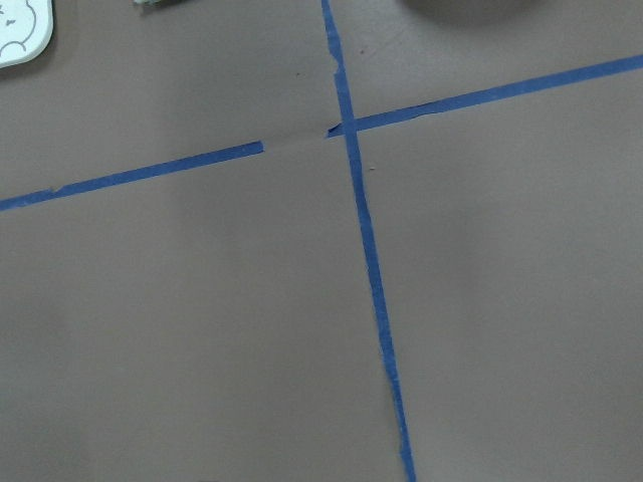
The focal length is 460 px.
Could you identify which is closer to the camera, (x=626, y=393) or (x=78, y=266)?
(x=626, y=393)

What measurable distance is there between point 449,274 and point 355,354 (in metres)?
0.096

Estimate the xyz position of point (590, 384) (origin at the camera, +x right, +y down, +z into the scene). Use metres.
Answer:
(0.193, 0.105, 0.335)

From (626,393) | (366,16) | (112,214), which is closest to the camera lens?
(626,393)

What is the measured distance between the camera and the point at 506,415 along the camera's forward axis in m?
0.343

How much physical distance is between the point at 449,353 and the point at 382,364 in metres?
0.051

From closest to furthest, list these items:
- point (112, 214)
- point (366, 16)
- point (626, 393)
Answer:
point (626, 393), point (366, 16), point (112, 214)

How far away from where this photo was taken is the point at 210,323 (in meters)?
0.382

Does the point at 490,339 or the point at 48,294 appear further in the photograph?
the point at 48,294

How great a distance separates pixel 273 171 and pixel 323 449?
224mm

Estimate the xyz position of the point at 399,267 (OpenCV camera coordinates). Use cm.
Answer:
(5.9, 2.2, 36.0)

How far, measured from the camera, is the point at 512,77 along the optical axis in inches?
13.90

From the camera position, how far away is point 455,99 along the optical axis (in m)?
0.359

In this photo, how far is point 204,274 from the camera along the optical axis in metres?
0.384

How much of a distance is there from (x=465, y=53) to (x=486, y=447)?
0.299m

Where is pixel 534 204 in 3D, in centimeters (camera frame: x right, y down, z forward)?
(15.8, -2.6, 34.6)

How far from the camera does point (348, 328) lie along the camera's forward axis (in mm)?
364

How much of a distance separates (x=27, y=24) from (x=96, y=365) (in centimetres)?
31.1

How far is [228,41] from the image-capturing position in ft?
1.280

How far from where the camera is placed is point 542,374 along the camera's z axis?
1.117 feet

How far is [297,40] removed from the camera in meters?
0.381

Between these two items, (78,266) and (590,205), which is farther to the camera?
(78,266)

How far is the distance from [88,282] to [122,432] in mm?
130
